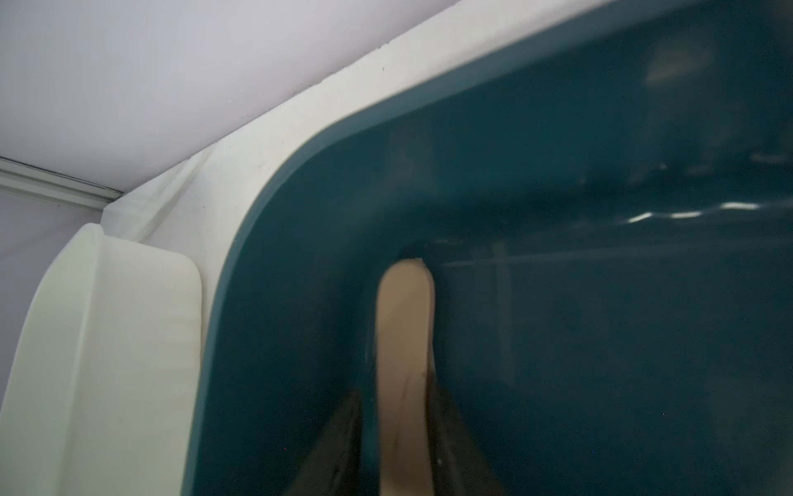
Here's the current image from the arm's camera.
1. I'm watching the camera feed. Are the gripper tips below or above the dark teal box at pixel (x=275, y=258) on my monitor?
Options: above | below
below
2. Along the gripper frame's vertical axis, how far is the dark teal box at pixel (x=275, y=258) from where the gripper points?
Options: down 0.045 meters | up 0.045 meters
up 0.045 meters
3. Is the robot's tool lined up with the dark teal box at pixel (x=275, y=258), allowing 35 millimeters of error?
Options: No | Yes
No
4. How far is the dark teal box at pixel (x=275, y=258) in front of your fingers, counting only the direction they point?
0.014 meters
